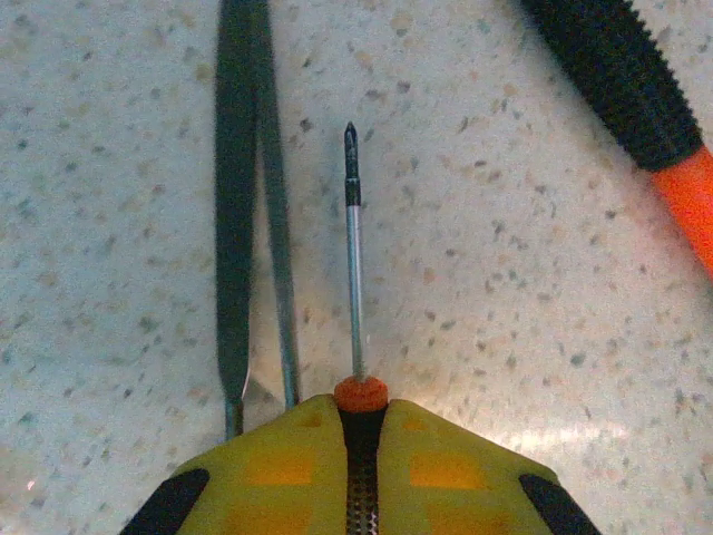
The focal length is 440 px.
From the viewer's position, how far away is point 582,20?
0.238 ft

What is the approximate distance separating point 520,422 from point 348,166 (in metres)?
0.072

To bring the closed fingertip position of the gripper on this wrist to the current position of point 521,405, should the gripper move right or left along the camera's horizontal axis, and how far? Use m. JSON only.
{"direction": "right", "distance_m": 0.038}

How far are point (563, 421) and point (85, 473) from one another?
0.116 m

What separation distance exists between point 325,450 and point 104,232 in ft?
0.210

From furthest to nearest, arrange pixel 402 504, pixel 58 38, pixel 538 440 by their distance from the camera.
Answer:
pixel 538 440 → pixel 58 38 → pixel 402 504

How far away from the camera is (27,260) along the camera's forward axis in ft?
0.300

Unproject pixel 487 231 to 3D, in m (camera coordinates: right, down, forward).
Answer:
(0.028, -0.007, 0.091)

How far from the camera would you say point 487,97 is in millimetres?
85

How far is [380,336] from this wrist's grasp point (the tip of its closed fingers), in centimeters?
2.0

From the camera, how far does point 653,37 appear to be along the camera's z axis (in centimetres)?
8.2

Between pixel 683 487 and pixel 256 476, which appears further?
pixel 683 487

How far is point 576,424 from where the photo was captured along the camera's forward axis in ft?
0.336

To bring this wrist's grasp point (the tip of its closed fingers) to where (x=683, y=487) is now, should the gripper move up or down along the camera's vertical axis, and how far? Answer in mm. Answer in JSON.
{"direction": "down", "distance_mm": 21}

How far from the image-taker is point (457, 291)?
0.094 metres

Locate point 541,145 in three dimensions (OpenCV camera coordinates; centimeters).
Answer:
(3.7, -2.4, 8.7)

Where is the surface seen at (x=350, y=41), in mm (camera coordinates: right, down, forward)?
(-1, -43, 82)

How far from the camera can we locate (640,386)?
100 mm

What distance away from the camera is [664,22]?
8.2cm

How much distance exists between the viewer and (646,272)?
94mm

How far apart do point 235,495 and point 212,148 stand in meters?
0.063

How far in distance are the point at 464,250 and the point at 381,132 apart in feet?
0.098

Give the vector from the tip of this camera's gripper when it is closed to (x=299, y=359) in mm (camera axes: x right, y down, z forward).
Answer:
(-14, -13, 4)

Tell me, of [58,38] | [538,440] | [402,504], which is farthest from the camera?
[538,440]

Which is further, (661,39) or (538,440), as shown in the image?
(538,440)

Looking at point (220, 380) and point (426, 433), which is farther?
point (220, 380)

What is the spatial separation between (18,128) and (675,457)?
0.539 feet
